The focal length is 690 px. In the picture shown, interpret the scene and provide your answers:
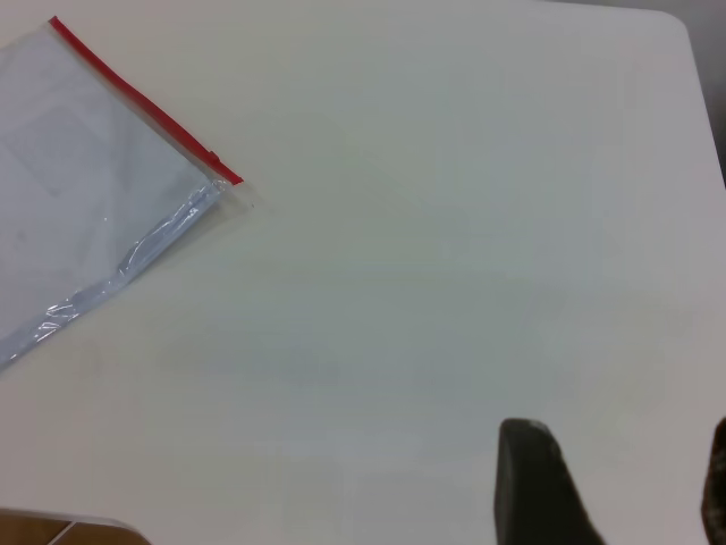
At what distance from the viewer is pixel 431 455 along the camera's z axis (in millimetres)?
474

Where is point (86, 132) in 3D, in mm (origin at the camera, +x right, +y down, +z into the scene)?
(-243, -132, 627)

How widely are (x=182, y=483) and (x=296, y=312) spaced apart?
5.79 inches

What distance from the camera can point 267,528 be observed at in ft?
1.48

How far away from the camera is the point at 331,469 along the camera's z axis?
470mm

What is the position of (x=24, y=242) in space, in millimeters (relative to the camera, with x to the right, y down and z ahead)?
(-270, -29, 566)

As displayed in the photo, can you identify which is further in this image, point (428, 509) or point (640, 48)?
point (640, 48)

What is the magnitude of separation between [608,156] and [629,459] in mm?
273

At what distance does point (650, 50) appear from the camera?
0.69 meters

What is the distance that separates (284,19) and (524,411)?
0.46 m

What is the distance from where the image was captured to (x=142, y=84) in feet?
2.17

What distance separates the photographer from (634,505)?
45.6cm

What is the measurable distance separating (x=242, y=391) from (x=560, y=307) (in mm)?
249

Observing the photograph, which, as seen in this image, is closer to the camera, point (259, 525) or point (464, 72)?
point (259, 525)

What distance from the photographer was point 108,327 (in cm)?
52.7

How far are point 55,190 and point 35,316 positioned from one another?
12.0cm

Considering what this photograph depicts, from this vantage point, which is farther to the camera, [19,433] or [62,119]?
[62,119]

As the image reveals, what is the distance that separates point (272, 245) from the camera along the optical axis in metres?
0.56

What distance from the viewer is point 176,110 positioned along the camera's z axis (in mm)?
643

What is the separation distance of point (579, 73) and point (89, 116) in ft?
1.52

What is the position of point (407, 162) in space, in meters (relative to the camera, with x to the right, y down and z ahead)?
(0.045, -0.102, 0.610)
